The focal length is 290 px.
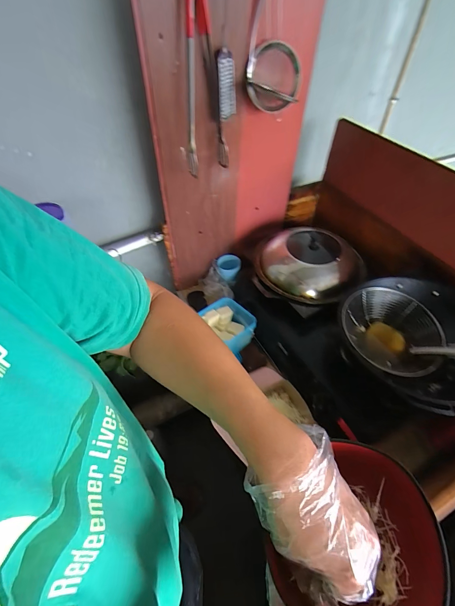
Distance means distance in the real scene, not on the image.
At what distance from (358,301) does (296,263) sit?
210 millimetres

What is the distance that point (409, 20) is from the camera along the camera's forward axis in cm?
90.5

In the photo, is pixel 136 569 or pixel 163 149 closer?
pixel 136 569

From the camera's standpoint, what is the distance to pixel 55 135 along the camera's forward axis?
2.646ft

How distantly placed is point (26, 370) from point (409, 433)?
0.790 m

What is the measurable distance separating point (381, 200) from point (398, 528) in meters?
0.784

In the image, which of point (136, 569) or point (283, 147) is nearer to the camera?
point (136, 569)

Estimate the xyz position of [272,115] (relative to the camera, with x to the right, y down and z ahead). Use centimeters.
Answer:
(10.8, -43.7, 69.7)

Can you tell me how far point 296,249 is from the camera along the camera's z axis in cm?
85.6

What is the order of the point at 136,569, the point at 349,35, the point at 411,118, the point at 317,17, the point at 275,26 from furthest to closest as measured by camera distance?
1. the point at 411,118
2. the point at 349,35
3. the point at 317,17
4. the point at 275,26
5. the point at 136,569

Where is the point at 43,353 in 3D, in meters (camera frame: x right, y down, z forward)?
(-0.141, 0.040, 0.226)

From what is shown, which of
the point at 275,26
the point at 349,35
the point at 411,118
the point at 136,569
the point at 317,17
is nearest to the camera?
the point at 136,569

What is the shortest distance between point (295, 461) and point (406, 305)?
24.93 inches

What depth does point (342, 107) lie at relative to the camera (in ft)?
3.290

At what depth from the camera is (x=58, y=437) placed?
0.702 feet

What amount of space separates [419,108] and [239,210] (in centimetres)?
91.7

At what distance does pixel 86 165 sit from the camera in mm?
860

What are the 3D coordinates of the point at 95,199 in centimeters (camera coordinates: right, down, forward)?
(-40.0, -31.0, 92.0)

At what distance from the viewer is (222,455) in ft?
4.253

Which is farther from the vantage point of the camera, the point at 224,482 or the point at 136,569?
the point at 224,482

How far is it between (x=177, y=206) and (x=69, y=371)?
69.0cm

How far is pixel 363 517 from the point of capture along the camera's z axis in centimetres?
22.9

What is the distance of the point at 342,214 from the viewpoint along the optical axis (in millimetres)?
935
